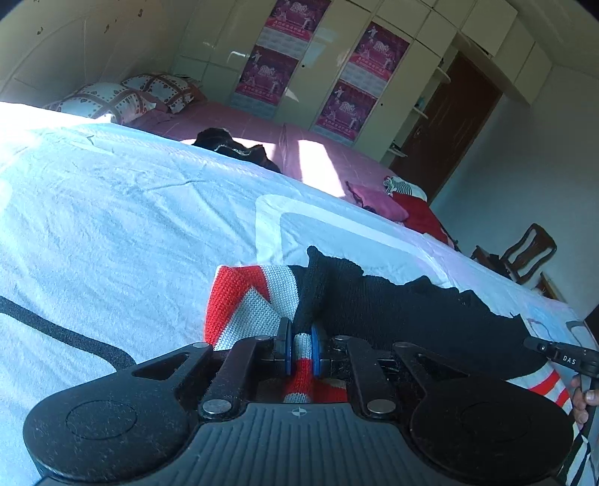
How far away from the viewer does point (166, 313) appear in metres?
0.133

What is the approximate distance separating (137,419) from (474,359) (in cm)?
23.8

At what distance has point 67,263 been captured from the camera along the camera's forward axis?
0.390ft

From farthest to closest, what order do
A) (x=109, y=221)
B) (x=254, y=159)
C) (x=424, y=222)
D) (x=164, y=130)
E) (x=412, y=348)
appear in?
1. (x=424, y=222)
2. (x=164, y=130)
3. (x=254, y=159)
4. (x=109, y=221)
5. (x=412, y=348)

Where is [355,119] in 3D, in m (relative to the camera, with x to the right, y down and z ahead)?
(0.511, -1.250, 2.258)

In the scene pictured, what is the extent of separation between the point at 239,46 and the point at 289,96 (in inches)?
24.91

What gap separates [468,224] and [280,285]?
134.51 inches

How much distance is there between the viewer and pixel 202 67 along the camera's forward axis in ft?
5.981

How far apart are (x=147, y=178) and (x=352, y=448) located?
0.782 feet

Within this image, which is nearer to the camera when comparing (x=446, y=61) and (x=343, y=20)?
(x=343, y=20)

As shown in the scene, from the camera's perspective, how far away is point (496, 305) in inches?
13.40

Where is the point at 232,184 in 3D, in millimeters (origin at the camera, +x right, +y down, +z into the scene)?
(-63, -71, 256)

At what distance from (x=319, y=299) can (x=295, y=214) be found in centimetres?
12.7

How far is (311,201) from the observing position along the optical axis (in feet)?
0.993

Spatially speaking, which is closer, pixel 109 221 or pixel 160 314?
pixel 160 314

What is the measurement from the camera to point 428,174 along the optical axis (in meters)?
3.150

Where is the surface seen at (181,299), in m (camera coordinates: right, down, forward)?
(-0.064, 0.023, 0.144)

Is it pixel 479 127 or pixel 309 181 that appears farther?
pixel 479 127

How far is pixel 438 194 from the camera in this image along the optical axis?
3448mm

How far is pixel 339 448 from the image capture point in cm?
4.9

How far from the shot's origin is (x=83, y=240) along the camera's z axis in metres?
0.135

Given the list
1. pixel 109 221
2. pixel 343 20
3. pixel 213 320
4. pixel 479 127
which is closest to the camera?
pixel 213 320

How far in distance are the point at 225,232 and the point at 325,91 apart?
7.744 feet
